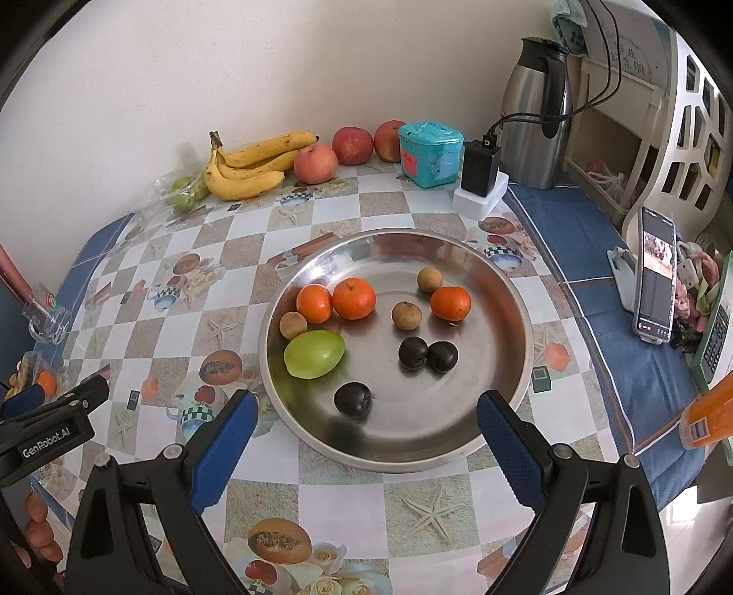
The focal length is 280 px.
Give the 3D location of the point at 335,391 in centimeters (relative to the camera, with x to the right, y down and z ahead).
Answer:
(-2.5, 6.5, 23.2)

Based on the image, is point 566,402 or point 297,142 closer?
point 566,402

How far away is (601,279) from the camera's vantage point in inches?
10.51

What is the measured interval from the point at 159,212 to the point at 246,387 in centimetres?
50.1

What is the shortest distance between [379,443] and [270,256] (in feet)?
0.834

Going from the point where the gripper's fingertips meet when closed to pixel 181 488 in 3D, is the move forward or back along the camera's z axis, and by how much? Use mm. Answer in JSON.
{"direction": "back", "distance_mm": 79}

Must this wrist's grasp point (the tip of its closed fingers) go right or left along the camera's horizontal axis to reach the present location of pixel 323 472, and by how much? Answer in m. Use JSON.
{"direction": "left", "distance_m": 0.033}

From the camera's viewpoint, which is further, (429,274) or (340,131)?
(340,131)

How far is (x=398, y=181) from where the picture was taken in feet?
1.325

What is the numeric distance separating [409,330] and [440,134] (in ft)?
0.928

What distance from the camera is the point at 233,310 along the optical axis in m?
0.295

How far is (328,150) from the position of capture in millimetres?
389

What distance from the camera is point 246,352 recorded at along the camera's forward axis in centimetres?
26.3

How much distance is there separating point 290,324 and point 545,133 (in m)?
0.416

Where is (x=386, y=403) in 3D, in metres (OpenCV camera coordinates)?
(0.018, 0.073, 0.223)

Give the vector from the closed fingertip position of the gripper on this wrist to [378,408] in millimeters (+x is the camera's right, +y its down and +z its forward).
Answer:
(10, 40, 91)

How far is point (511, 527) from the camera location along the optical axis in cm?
14.8

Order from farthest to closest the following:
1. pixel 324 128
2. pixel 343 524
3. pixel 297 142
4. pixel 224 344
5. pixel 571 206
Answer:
pixel 324 128 > pixel 297 142 > pixel 571 206 > pixel 224 344 > pixel 343 524

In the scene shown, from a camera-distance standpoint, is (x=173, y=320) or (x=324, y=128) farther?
(x=324, y=128)

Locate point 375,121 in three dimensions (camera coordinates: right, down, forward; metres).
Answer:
(0.021, -0.379, 0.458)

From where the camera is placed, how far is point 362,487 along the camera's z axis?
18.5 cm

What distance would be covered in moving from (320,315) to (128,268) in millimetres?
419

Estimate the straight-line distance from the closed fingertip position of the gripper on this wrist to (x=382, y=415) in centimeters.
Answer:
10.0

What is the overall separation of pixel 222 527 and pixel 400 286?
28.8 cm

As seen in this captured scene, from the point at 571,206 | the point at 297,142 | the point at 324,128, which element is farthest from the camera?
the point at 324,128

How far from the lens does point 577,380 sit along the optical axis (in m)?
0.206

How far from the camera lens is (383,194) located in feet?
1.261
